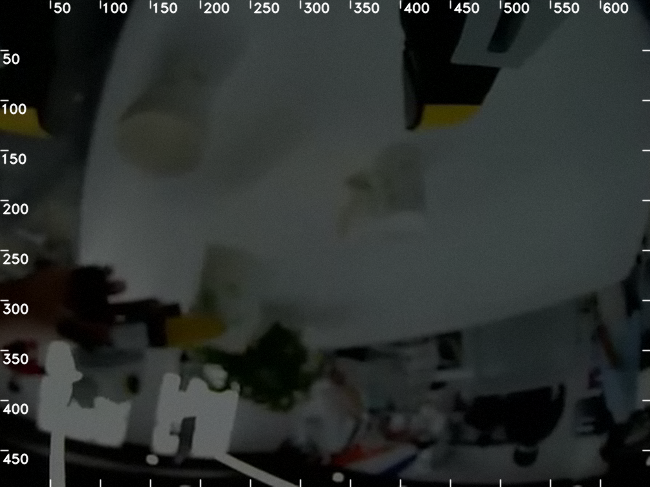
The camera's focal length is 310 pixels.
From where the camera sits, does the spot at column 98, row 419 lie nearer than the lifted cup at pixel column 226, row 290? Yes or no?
no
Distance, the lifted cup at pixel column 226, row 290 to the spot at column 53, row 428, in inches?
That's roughly 212 inches.
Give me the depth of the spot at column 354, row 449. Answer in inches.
Around 187 inches.
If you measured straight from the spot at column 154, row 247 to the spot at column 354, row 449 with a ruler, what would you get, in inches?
Approximately 223 inches.
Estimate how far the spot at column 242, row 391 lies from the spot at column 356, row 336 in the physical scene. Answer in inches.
Around 21 inches, point to point.
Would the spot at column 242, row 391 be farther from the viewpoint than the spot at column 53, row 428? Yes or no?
no
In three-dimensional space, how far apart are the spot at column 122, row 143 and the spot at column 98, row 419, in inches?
About 211 inches, straight-line.
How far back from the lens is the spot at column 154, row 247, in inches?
22 inches or so.
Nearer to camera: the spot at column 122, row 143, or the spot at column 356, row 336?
The spot at column 122, row 143 is closer to the camera.
